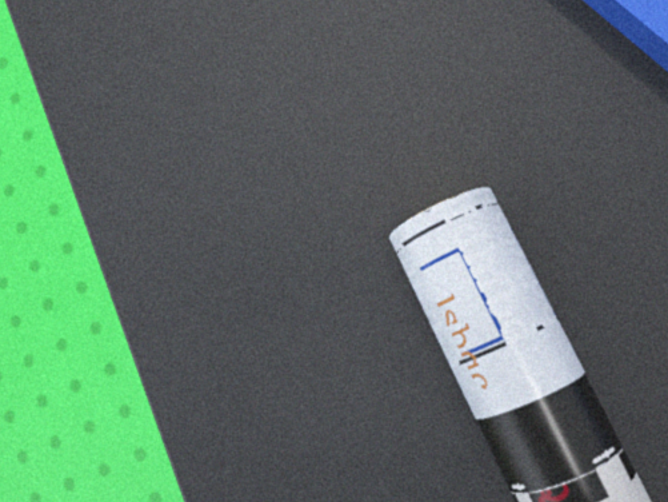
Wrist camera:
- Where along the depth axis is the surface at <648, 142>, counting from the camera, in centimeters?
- around 13.7 centimeters
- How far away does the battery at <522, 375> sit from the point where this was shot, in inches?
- around 4.8 inches
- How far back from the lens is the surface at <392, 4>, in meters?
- around 0.152 meters
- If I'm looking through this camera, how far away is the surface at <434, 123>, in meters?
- around 0.149 meters
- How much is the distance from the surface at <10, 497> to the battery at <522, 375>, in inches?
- around 40.4 inches
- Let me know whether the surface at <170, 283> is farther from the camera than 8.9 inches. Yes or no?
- no
